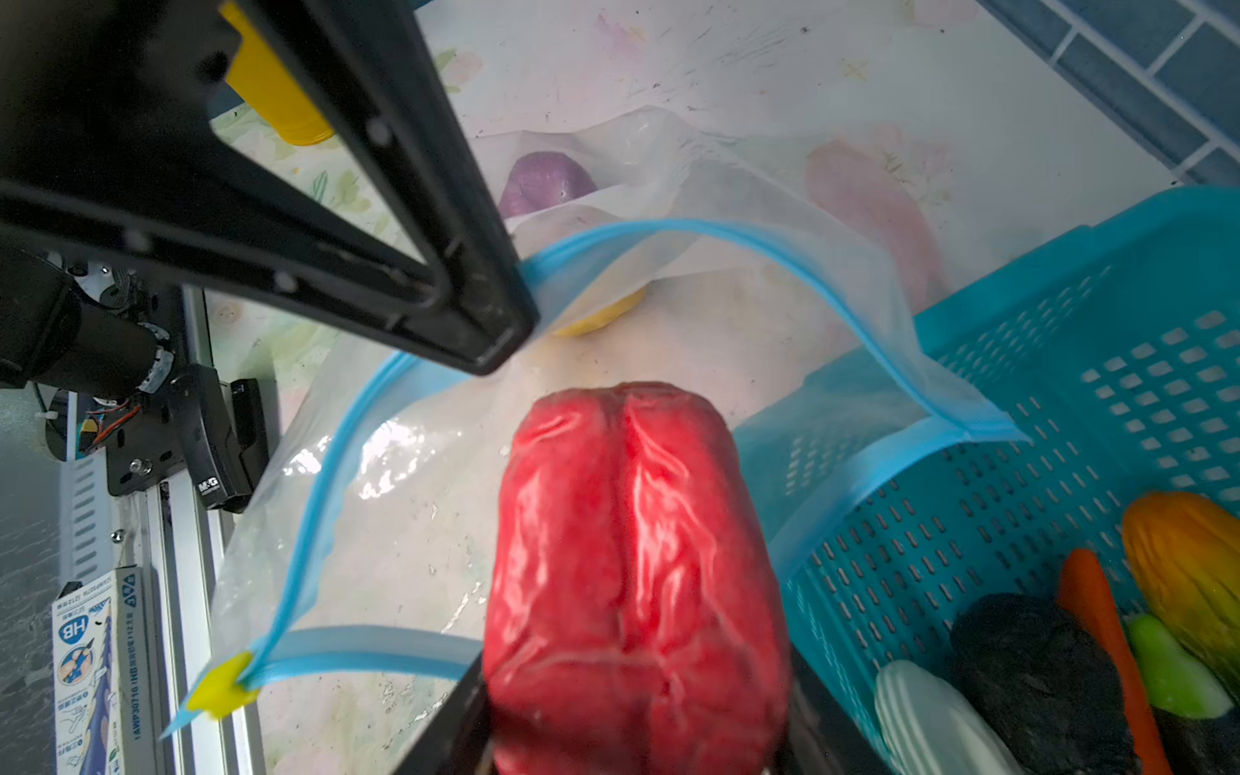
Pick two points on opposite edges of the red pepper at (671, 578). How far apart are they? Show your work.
Physical span ≈ 4.7 cm
Edges: (493, 578), (775, 578)
Span in the image = 775 - 493 = 282 px
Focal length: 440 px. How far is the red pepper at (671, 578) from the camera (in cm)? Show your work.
Depth = focal length * physical span / span in the image = 440 * 4.7 / 282 = 7.3 cm
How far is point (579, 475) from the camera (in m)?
0.077
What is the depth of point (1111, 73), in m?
0.334
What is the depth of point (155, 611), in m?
0.316
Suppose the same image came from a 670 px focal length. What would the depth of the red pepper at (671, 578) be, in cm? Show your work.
Depth = focal length * physical span / span in the image = 670 * 4.7 / 282 = 11.2 cm
